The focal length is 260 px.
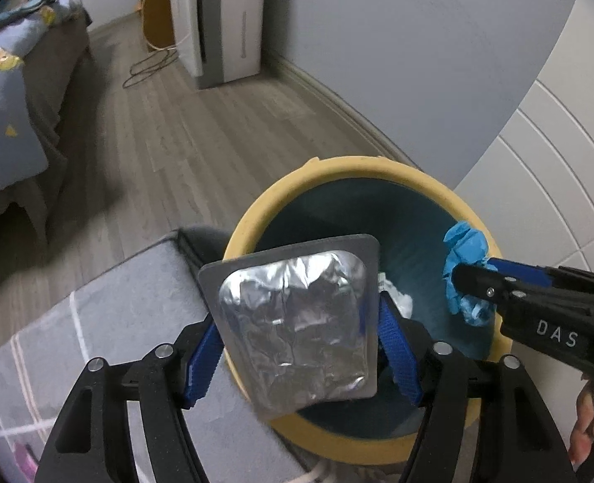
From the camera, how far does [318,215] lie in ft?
0.82

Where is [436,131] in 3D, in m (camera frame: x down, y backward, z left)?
(-0.217, -0.420, -0.275)

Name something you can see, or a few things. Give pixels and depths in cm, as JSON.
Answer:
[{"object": "foil blister pack", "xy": [296, 326], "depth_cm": 9.5}]

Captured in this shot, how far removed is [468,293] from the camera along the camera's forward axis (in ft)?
0.42

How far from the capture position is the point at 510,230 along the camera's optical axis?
24.1cm

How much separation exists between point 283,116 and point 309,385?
696 millimetres

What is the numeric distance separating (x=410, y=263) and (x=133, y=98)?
98.6 cm

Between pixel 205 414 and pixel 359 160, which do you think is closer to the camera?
pixel 205 414

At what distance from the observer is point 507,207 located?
235 mm

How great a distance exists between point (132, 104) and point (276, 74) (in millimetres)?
522

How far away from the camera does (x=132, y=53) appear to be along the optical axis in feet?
2.97

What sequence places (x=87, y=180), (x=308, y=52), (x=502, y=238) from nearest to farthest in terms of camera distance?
1. (x=502, y=238)
2. (x=87, y=180)
3. (x=308, y=52)

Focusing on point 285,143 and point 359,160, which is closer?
point 359,160

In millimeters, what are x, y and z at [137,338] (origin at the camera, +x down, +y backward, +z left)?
(79, -167, 129)

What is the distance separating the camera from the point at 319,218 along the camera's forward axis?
25.6 centimetres

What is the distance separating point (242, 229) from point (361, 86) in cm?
53.0

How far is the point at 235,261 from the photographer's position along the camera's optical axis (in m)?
0.09

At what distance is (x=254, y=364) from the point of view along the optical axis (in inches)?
3.72
